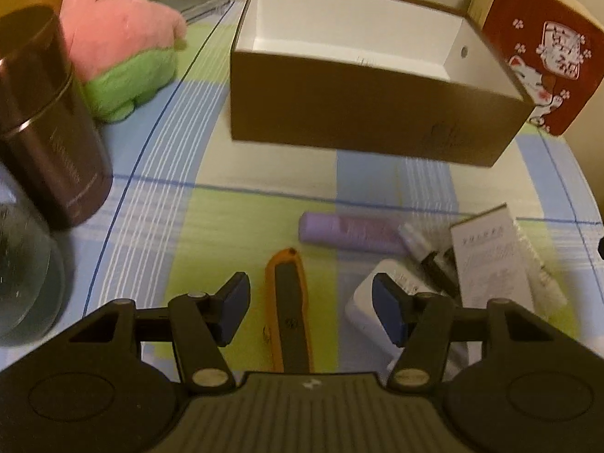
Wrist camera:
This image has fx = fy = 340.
Q1. Ignore everything else; how wide is the purple tube @ (370, 234)?
1: 1.9 centimetres
2: 3.1 centimetres
A1. 2: 3.1 centimetres

Q2. Where along the depth axis is the brown flask @ (43, 157), counting from the camera?
1: 6.9 centimetres
2: 21.0 centimetres
3: 36.4 centimetres
4: 12.1 centimetres
A2. 2: 21.0 centimetres

Q3. Please tell me the depth of the purple tube @ (370, 234) as seen from the camera.
1: 125.1 centimetres
2: 31.6 centimetres
3: 62.8 centimetres
A3. 2: 31.6 centimetres

